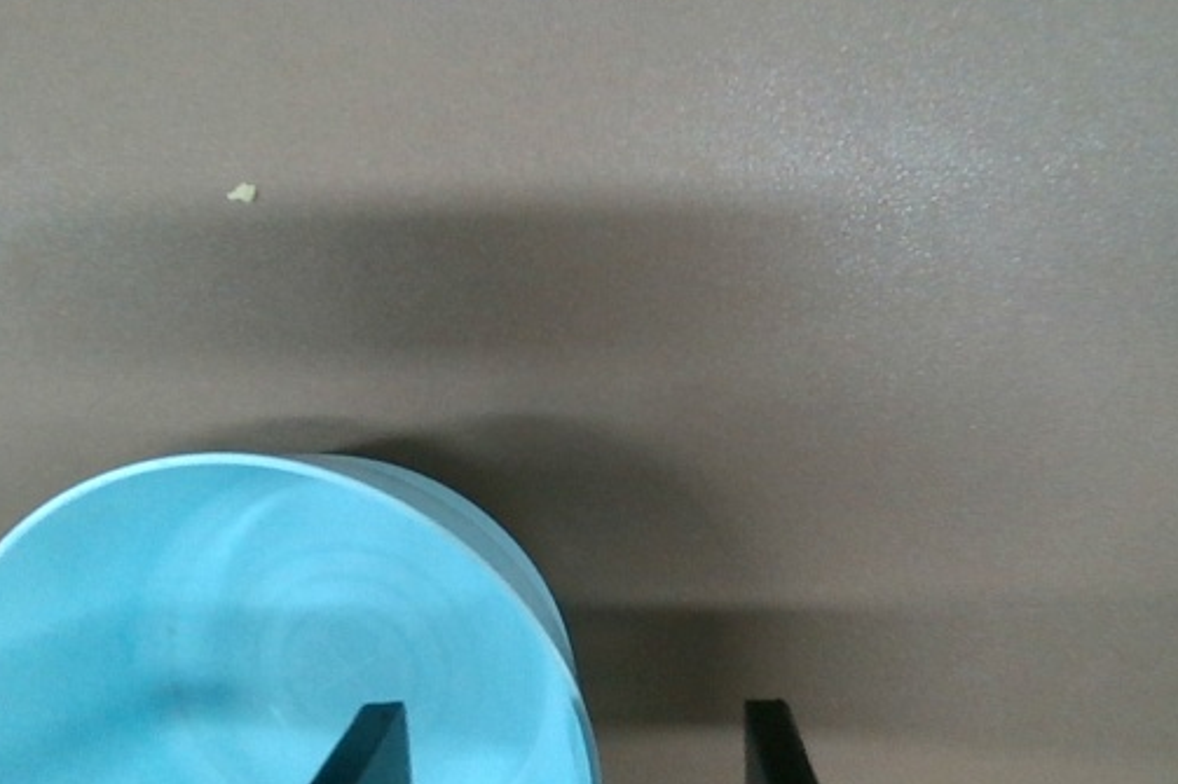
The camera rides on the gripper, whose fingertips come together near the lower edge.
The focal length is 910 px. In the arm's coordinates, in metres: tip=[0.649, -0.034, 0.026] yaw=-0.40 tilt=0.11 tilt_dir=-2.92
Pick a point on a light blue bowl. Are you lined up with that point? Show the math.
Light blue bowl: at (165, 649)
Spot straight below the gripper: (578, 739)
Gap right in the picture ≈ -0.098 m
Gap up in the picture ≈ 0.002 m
Picture right, in the arm's axes = (cos(yaw), sin(yaw)) = (cos(-0.40), sin(-0.40)) = (0.921, -0.389)
Picture up, in the arm's axes = (-sin(yaw), cos(yaw)) = (0.389, 0.921)
Move = gap right * picture right + gap up * picture up = -0.098 * (0.921, -0.389) + 0.002 * (0.389, 0.921) = (-0.089, 0.040) m
Target = tip + move = (0.649, -0.034) + (-0.089, 0.040) = (0.560, 0.006) m
Length of the move = sqrt((-0.089)^2 + 0.040^2) = 0.098 m
Lined up (within 0.02 m)? 0.098 >= 0.02, so no
